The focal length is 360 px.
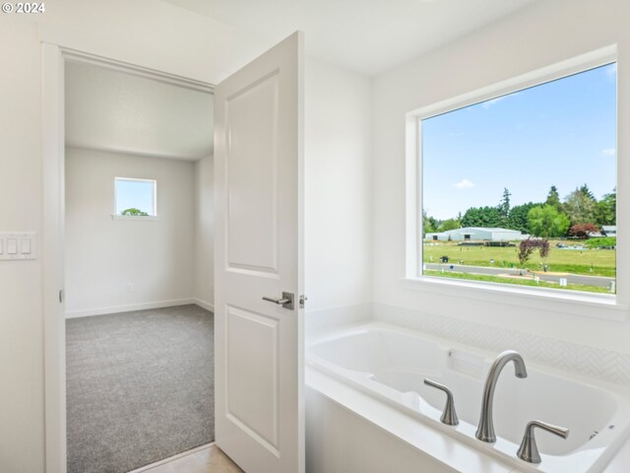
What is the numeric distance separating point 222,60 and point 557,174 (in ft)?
6.69

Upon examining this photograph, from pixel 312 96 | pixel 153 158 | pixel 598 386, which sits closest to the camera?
pixel 598 386

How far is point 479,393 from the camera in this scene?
2.00 m

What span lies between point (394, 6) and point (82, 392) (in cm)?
349

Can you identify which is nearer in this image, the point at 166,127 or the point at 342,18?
the point at 342,18

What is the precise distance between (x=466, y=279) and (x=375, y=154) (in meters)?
1.18

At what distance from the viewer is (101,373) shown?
3.21 metres

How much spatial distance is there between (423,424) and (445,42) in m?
2.24

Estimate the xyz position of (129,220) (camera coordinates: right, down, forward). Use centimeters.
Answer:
(-295, -26, 568)

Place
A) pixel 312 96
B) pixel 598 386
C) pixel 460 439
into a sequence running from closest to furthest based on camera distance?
pixel 460 439 < pixel 598 386 < pixel 312 96

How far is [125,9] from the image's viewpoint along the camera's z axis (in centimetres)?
183

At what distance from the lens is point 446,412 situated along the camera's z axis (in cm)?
134

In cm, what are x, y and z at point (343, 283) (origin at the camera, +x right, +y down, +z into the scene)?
(21, 35, 271)

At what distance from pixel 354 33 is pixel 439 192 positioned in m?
1.22

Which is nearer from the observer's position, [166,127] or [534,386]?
[534,386]

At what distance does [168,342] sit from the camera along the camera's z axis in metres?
4.14

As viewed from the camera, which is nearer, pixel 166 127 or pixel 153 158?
pixel 166 127

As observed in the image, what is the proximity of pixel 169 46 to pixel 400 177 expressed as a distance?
1.72 meters

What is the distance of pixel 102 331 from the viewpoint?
4.53m

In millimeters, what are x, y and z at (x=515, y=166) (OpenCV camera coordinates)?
(1229, -432, 2197)

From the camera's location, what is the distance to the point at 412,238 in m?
2.71

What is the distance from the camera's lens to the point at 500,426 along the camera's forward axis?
186 cm

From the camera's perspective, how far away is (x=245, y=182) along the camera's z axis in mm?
1848
